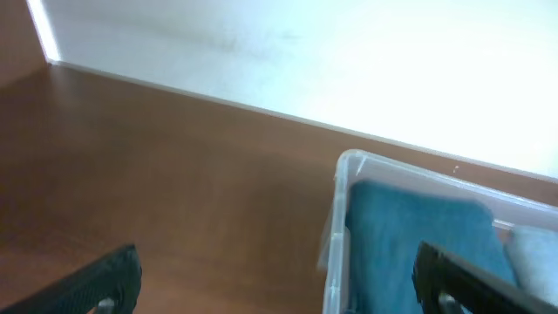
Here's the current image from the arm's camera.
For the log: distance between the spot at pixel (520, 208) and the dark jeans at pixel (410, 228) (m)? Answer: 0.184
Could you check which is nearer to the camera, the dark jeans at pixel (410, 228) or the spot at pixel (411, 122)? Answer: dark jeans at pixel (410, 228)
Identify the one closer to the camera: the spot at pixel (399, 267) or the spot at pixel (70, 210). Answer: spot at pixel (399, 267)
